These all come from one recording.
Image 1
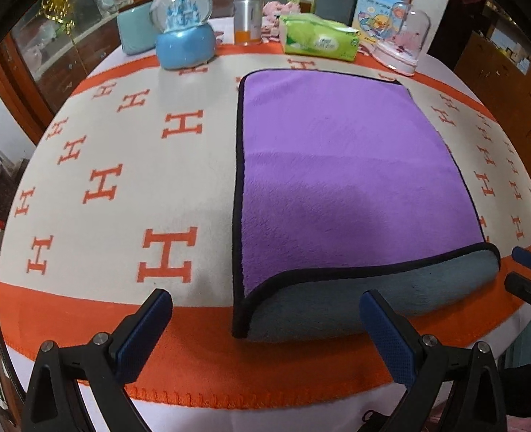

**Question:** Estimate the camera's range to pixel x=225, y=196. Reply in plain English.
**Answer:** Depth: 186 millimetres.

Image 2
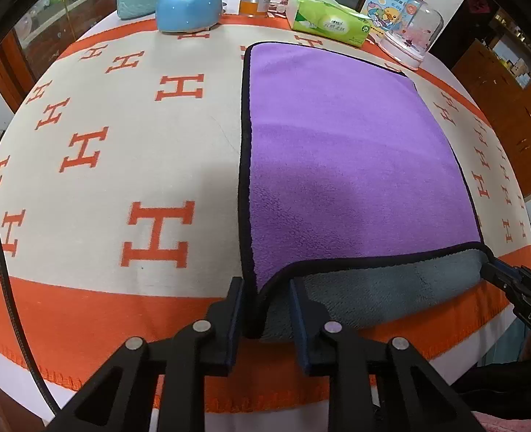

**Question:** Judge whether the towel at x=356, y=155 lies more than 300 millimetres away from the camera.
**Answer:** No.

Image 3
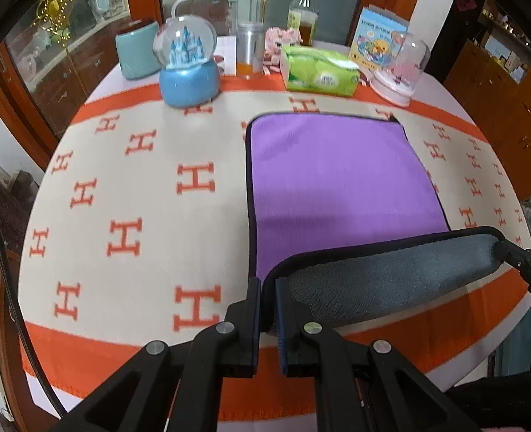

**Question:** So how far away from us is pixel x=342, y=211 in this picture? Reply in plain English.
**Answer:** 249 millimetres or so.

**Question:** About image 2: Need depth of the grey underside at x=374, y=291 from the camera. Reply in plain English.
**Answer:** I'd say 131 millimetres.

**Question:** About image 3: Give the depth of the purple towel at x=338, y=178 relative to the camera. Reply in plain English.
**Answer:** Roughly 270 millimetres from the viewpoint.

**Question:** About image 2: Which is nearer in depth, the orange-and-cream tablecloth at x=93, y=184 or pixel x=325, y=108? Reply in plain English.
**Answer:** Looks like the orange-and-cream tablecloth at x=93, y=184.

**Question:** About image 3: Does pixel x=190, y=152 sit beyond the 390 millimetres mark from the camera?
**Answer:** No.

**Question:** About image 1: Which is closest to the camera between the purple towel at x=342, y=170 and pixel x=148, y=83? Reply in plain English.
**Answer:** The purple towel at x=342, y=170 sits closer.

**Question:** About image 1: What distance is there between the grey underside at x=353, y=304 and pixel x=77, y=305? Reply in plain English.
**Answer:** Estimated: 227 millimetres.

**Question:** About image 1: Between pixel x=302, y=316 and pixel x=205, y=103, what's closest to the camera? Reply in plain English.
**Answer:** Should be pixel x=302, y=316.

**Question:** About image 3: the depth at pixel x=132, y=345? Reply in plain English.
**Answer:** The camera is 168 millimetres from pixel x=132, y=345.

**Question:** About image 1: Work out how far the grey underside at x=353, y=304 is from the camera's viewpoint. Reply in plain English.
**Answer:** Close to 136 millimetres.

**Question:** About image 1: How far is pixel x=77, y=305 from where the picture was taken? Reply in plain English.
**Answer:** About 134 millimetres.

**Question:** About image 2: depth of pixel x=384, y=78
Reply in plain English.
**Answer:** 258 millimetres.

